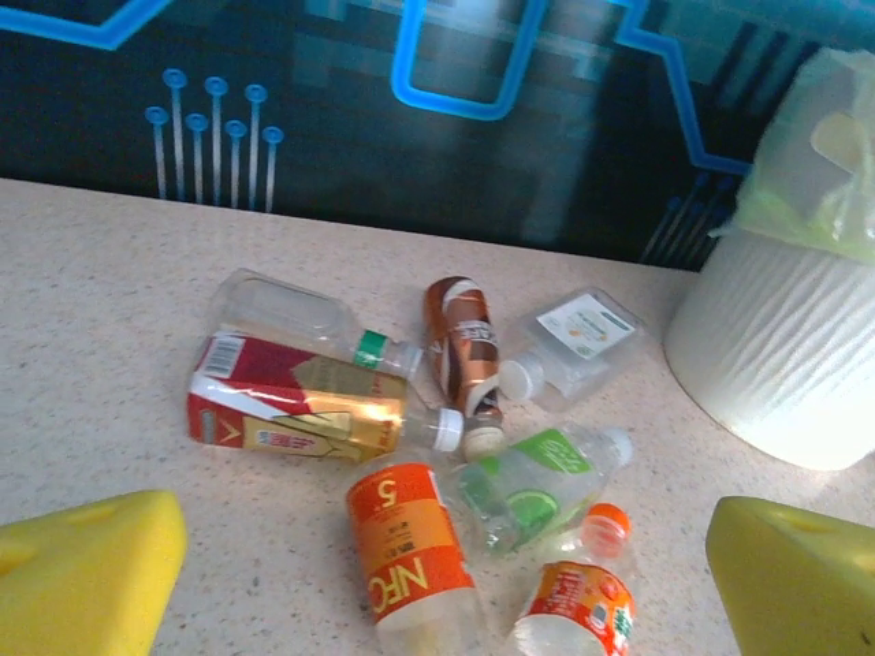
Teleop check — nudging the hand 60 millimetres forward, would it still be short of the orange bottle near (410, 547)? yes
Say whether the arm needs to shift left or right to align with the orange bottle near (410, 547). Reply in plain English. Relative to my fingers, the orange bottle near (410, 547) is on my left.
